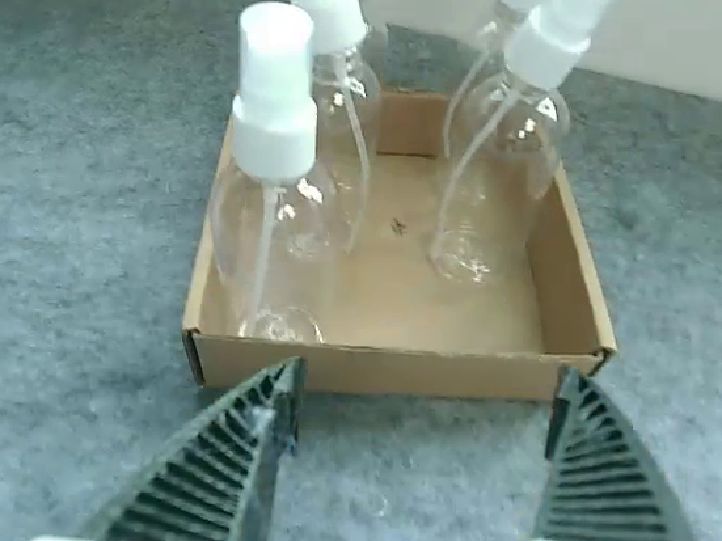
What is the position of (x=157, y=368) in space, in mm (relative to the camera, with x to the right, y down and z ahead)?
(-81, 39, 238)

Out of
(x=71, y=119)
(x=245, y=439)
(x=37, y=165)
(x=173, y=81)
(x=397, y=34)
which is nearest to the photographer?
(x=245, y=439)

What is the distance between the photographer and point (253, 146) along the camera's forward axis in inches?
6.19

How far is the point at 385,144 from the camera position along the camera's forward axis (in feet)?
1.063

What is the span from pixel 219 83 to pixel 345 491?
0.257 m

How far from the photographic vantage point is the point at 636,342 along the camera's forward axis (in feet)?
0.861

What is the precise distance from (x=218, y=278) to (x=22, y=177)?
0.142m

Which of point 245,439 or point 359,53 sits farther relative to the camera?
point 359,53

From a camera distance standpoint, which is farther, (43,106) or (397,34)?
(397,34)

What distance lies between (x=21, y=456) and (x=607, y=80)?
0.388 meters

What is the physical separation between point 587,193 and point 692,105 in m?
0.127

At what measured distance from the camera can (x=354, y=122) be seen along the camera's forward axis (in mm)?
231

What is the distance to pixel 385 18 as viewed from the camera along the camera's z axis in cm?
42.3

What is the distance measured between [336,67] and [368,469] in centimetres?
14.7

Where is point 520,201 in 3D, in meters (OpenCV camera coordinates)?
(0.064, -0.028, 0.235)

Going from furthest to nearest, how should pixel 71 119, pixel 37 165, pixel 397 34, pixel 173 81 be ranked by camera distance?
1. pixel 397 34
2. pixel 173 81
3. pixel 71 119
4. pixel 37 165

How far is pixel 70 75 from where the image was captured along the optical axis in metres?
0.355

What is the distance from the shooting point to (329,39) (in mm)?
203

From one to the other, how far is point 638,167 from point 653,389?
0.147 meters

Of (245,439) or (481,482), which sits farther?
(481,482)

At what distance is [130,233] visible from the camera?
280 millimetres

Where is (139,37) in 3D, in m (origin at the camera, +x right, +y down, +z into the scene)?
(-0.144, -0.152, 0.385)

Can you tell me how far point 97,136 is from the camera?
0.322 m
